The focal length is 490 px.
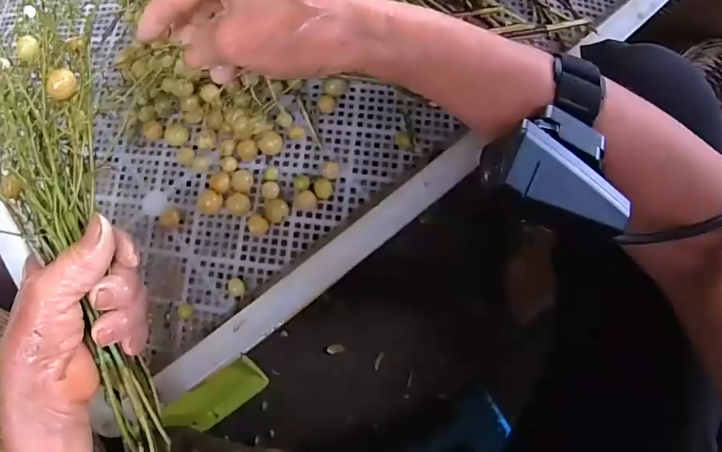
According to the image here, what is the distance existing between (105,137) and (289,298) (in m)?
0.233

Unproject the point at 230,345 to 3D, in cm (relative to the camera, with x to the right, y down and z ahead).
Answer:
(-9.5, 8.8, 34.3)

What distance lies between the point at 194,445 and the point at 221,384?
101 millimetres

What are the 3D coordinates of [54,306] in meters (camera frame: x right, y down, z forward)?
(-0.160, 0.042, 0.219)

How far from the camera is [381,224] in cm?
36.2

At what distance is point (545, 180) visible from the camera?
188 mm

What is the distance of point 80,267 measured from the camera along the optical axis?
22.9 cm

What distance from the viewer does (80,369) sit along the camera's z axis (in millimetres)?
240

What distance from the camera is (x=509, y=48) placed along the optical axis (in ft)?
0.679

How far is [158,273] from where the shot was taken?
38.6 cm

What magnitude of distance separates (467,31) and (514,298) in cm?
49.4

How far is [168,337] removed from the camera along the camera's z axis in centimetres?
38.0

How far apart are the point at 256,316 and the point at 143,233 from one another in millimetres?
136

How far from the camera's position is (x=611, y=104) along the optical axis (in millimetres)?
203

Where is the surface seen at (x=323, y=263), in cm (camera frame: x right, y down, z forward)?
(-2.8, 2.8, 35.8)

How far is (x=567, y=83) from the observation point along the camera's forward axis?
202 mm
